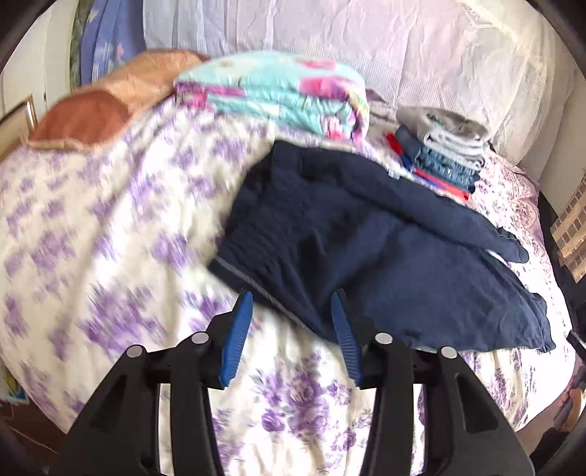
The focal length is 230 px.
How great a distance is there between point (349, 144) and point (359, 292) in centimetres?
32.2

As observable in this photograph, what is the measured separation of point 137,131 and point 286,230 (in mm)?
335

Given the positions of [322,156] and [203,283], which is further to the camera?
[322,156]

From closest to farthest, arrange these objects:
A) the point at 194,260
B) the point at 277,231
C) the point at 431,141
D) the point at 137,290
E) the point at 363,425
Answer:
the point at 363,425
the point at 137,290
the point at 194,260
the point at 277,231
the point at 431,141

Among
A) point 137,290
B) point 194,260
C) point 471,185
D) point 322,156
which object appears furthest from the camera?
point 471,185

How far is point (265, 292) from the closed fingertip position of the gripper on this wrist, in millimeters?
56

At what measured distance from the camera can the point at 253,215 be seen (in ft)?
0.730

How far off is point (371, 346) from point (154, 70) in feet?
2.271

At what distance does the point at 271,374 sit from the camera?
14.6 cm

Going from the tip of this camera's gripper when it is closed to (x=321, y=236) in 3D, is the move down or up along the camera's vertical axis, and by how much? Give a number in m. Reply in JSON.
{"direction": "up", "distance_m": 0.039}

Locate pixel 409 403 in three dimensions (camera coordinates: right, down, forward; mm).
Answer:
(33, 46, 44)

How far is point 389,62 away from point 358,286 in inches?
30.89

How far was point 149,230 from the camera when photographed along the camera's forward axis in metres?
0.198

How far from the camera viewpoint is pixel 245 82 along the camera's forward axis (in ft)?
1.209

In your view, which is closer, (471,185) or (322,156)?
(322,156)

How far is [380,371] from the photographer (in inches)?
2.47

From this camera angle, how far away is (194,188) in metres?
0.252

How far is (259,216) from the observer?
223 millimetres

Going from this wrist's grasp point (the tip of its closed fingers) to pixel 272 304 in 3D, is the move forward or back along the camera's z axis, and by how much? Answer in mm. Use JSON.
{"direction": "forward", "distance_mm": 50}

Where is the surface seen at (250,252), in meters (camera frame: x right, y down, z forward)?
(-0.036, 0.011, 0.197)

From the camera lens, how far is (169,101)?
1.258ft

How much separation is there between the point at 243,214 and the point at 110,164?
0.777ft

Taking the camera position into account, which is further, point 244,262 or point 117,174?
point 117,174

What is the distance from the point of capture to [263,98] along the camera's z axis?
389 mm

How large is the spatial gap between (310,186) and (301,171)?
0.092 feet

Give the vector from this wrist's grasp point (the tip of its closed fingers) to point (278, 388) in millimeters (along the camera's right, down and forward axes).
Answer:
(-9, 73, 9)

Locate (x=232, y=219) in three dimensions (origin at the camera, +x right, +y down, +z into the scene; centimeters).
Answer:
(-5.8, -2.1, 22.0)
